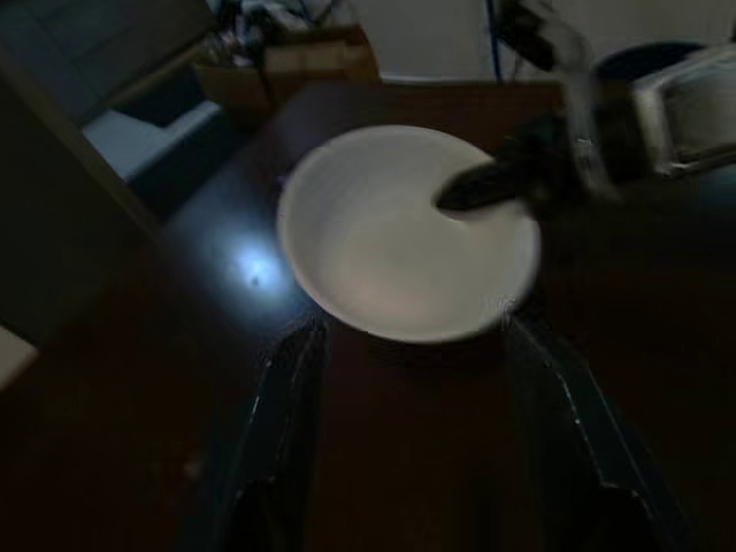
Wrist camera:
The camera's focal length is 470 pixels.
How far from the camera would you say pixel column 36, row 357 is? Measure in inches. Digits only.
16.5
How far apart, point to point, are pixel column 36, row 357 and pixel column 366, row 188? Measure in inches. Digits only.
13.5
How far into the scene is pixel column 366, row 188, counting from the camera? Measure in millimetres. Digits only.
323
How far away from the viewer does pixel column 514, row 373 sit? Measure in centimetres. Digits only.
10.1
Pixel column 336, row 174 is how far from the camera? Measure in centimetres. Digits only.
31.2
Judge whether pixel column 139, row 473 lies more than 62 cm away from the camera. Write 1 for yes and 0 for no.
0
